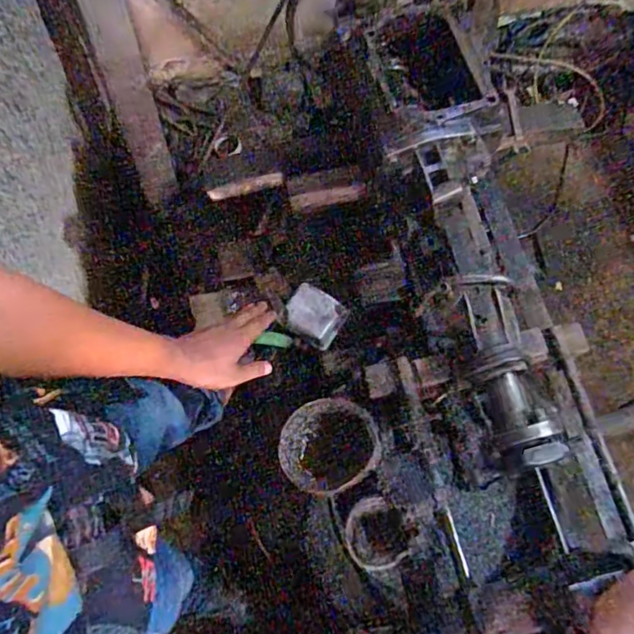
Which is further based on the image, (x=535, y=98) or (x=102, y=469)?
(x=535, y=98)

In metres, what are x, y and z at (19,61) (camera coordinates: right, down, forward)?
(-0.625, -0.536, 1.136)

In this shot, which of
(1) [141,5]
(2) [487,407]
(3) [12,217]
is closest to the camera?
(2) [487,407]

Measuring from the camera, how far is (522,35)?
5.527ft

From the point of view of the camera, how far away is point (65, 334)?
0.441 meters

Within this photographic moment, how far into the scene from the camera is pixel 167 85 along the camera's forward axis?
1.695 meters

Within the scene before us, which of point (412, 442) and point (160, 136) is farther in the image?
point (160, 136)

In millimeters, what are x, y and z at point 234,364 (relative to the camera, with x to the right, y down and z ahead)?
(-94, 54, 622)

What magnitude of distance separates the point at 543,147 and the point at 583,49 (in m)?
0.320

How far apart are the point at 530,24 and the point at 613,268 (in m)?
0.826

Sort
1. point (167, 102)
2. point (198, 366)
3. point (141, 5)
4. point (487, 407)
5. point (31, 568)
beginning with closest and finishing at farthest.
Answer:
point (31, 568)
point (198, 366)
point (487, 407)
point (141, 5)
point (167, 102)

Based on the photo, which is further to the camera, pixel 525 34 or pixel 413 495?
pixel 525 34

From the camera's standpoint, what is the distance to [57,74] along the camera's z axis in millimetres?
1328

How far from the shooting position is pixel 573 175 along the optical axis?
5.551ft

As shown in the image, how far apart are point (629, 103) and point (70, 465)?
180.8 centimetres

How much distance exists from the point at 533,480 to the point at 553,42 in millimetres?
1572

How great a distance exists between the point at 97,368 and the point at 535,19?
1.816 m

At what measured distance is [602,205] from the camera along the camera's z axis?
1.639 m

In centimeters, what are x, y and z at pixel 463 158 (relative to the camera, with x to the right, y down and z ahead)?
(19.7, -21.3, 72.8)

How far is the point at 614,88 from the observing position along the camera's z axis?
1649 mm

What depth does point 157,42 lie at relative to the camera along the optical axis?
5.278 feet

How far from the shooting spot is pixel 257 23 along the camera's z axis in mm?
1598

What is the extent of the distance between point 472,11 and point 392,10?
3.490 feet
